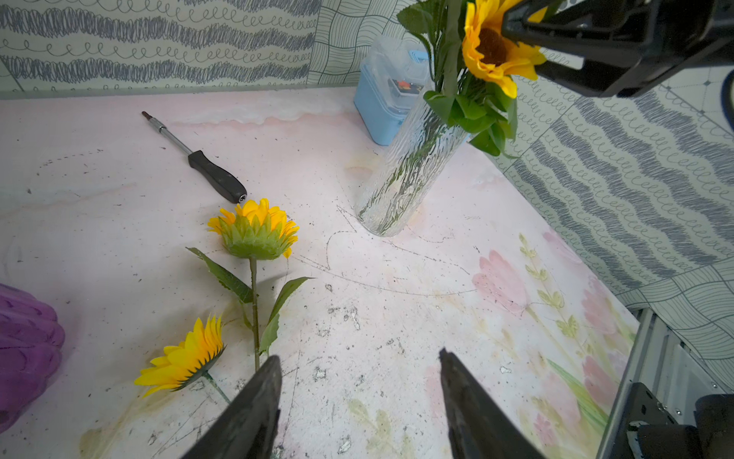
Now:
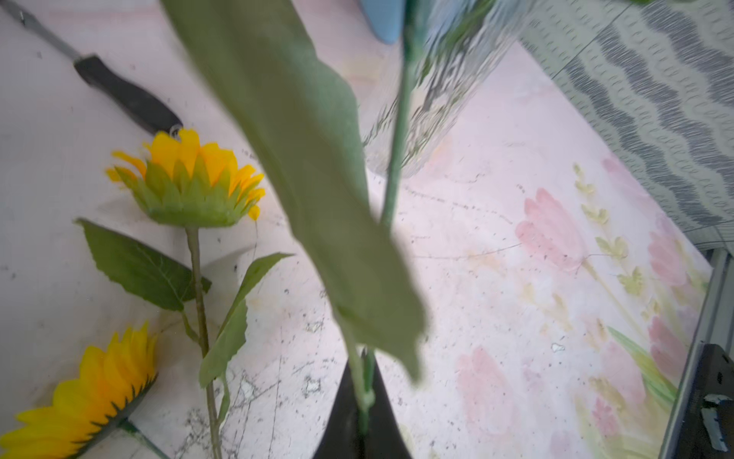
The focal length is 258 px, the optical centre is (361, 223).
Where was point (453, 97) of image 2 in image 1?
[417, 187]
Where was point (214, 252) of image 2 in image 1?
[260, 276]
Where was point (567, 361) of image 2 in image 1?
[513, 381]
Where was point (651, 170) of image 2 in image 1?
[585, 242]
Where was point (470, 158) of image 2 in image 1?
[438, 225]
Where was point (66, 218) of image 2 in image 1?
[173, 247]
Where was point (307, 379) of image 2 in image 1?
[317, 368]
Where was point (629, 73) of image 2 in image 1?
[556, 172]
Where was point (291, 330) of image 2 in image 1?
[307, 333]
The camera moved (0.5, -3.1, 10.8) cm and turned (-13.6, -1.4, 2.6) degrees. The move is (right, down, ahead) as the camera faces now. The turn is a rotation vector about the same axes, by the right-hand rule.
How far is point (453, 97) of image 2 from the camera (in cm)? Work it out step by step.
Same point in image 1: (417, 187)
Lens distortion: small, but non-square pixels can throw off triangulation
Depth by eye ≈ 19.2 cm
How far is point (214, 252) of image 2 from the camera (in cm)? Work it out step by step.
Same point in image 1: (260, 276)
Lens distortion: small
With the camera's turn undone = (260, 276) rotated by (13.6, 1.4, -2.6) degrees = (270, 218)
Shift in x = 270 - 214 = 56 px
Pixels from centre = 270 - 361 = -91 px
Depth = (focal length · move right - pixels from centre · move ahead) / shift = (258 · 0.5 - (-91) · 10.8) / 56 = (129 - (-982.8)) / 56 = 1111.8 / 56 = 19.9 cm
